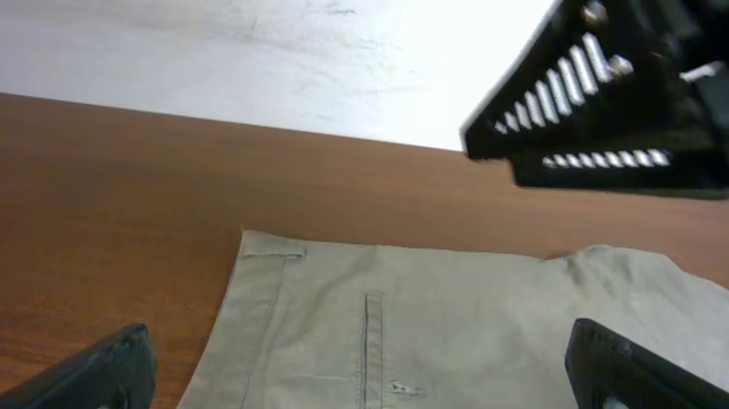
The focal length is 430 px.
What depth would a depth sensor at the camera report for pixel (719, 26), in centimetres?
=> It's 10.6 centimeters away.
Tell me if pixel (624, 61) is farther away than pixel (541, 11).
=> no
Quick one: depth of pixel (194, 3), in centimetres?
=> Pixel (194, 3) sits about 53.6 centimeters away.
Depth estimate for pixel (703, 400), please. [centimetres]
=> 6.1 centimeters.
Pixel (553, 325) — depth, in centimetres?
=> I'd estimate 35.1 centimeters.
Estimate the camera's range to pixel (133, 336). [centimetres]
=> Around 8.8 centimeters.
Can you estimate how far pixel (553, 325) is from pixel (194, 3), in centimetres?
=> I get 54.8 centimeters.
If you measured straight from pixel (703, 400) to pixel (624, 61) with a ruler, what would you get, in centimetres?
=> 9.9 centimeters or so.
